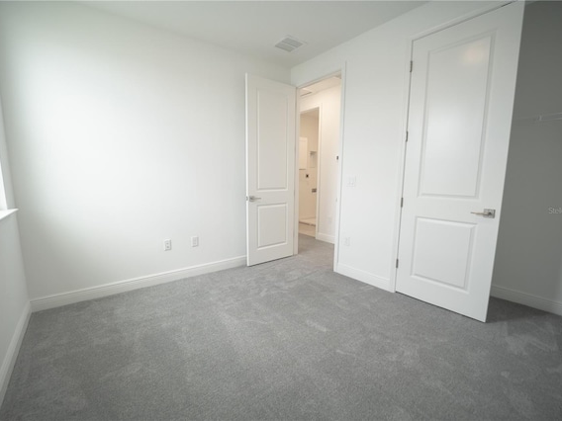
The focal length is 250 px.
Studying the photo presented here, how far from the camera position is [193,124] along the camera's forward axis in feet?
9.17

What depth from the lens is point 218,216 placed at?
3.14m

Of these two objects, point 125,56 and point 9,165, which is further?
point 125,56

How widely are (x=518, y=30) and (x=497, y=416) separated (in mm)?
2464

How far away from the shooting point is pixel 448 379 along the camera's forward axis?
1.56 m

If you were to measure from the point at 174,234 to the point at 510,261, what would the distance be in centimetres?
345

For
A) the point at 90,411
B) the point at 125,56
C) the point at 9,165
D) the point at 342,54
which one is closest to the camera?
the point at 90,411

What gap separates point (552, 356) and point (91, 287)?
12.2 ft

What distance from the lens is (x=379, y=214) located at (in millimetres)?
2770

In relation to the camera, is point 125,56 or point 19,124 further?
point 125,56

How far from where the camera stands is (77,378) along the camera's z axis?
1.45 meters

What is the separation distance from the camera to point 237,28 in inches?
100

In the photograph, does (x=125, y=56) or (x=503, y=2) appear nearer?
(x=503, y=2)

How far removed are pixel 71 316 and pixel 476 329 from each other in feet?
10.9

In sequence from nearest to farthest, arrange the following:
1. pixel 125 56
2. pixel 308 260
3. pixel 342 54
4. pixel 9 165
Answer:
pixel 9 165, pixel 125 56, pixel 342 54, pixel 308 260

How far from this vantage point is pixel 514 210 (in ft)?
8.22

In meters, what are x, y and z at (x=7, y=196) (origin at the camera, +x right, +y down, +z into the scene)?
(-2.09, -0.11, 1.79)

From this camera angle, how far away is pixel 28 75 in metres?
1.93

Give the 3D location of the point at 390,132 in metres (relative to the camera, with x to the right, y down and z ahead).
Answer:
(1.09, -0.78, 2.61)

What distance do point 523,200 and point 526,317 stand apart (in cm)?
104

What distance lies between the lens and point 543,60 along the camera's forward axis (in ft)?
7.50

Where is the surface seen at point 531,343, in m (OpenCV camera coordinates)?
(1.81, 0.97, 1.93)

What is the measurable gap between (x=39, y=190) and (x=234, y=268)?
2129 millimetres
